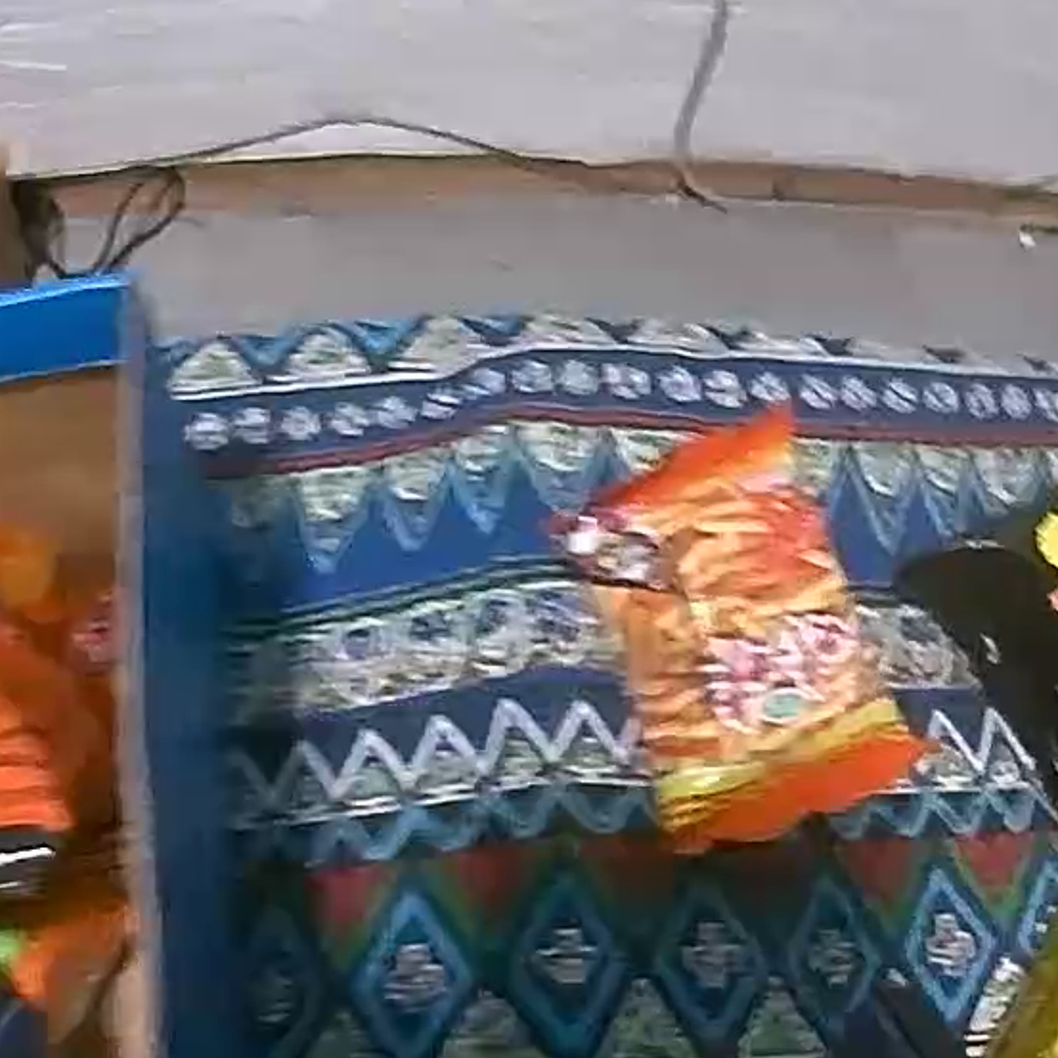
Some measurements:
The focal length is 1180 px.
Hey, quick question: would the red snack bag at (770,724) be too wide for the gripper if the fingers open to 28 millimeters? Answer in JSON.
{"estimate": true}
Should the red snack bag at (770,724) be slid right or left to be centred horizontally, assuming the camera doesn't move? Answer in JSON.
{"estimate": "left"}
